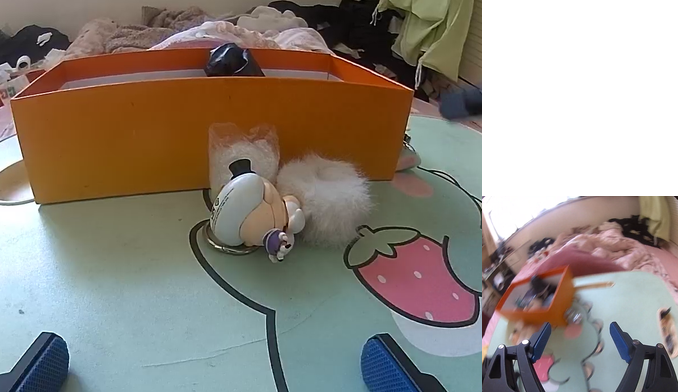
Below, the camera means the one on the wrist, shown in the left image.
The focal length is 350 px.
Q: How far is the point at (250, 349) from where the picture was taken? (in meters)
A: 0.118 m
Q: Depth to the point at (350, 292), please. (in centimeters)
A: 14.4 cm
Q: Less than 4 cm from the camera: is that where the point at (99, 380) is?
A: no
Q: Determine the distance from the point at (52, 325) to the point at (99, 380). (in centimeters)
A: 3.4 cm
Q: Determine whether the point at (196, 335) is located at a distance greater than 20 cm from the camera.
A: no
